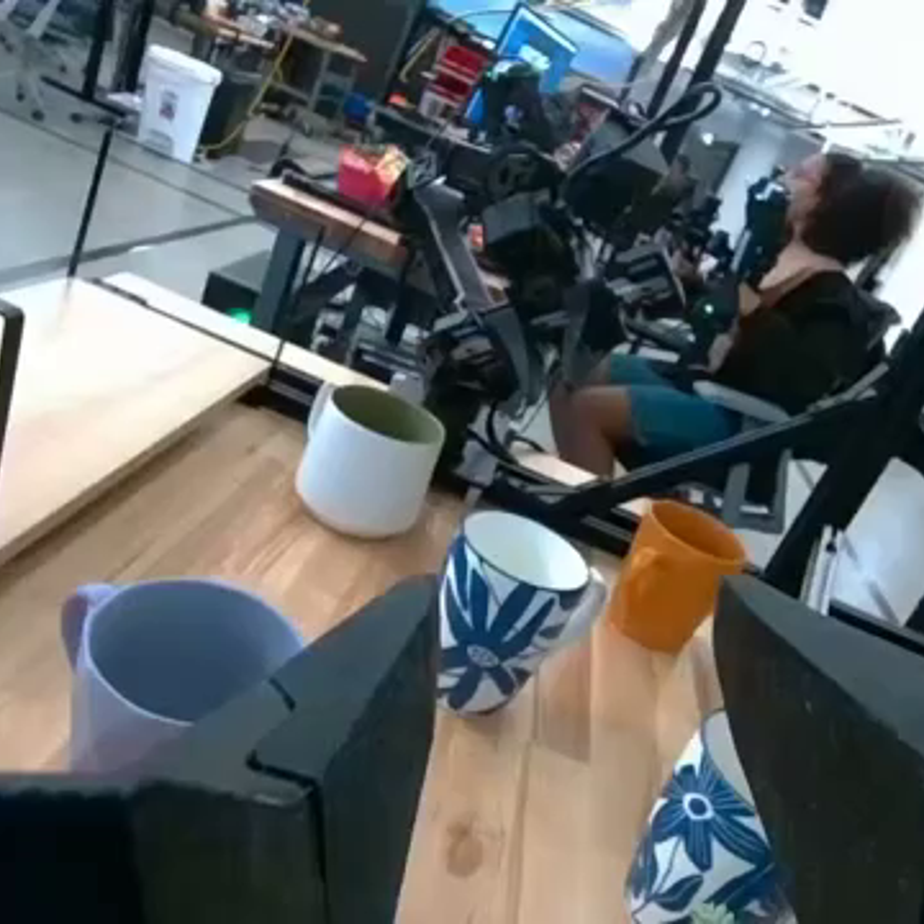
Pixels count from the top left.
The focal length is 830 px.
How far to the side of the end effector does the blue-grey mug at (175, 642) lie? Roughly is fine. 6 inches to the left
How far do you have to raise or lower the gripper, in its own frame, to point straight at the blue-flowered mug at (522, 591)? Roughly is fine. 6 inches down
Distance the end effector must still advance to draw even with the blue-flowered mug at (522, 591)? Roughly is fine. 12 inches
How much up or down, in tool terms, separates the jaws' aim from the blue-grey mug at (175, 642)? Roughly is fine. 6 inches down
